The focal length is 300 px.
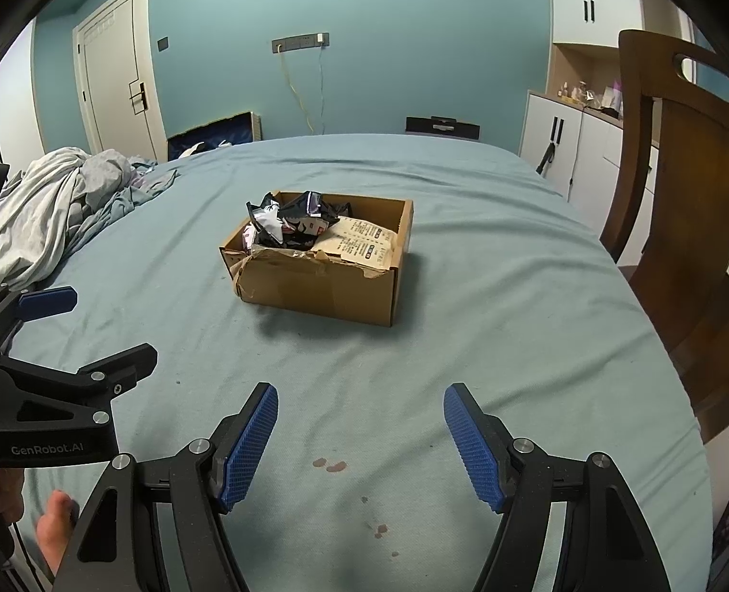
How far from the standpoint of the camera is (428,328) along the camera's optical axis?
0.283 meters

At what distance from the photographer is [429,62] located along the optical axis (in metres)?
1.227

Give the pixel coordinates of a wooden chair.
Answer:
[687, 217]

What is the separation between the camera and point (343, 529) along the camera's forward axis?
15.9 cm

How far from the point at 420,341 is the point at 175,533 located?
282 mm

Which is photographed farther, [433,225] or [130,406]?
[433,225]

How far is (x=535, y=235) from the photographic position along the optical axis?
0.402 meters

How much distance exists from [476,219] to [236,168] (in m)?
0.585

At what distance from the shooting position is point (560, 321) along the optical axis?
28.2 centimetres

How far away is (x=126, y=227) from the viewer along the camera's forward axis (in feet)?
1.578

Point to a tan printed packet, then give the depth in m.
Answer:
(366, 243), 0.271 m

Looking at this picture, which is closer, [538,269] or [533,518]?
[533,518]

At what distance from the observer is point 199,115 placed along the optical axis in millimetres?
1437

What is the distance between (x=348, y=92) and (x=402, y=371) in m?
1.666

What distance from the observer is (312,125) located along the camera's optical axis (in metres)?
1.526

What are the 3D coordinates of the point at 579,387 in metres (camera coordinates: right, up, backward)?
(0.213, -0.086, -0.224)

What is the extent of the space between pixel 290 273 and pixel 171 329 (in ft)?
0.539

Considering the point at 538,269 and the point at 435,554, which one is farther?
the point at 538,269

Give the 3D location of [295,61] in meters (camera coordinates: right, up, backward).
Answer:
(-0.379, 1.341, -1.252)
